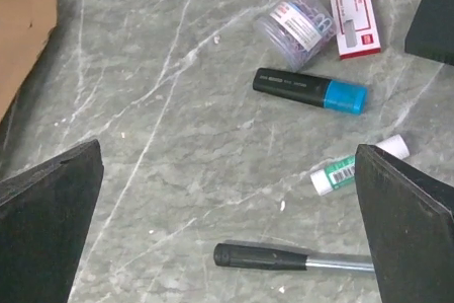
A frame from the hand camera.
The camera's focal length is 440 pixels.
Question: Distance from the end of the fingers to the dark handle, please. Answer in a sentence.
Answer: The separation between the fingertips and the dark handle measures 250 mm.

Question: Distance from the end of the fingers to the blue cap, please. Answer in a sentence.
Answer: The separation between the fingertips and the blue cap measures 254 mm.

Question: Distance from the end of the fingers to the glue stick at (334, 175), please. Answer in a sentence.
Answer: The separation between the fingertips and the glue stick at (334, 175) measures 231 mm.

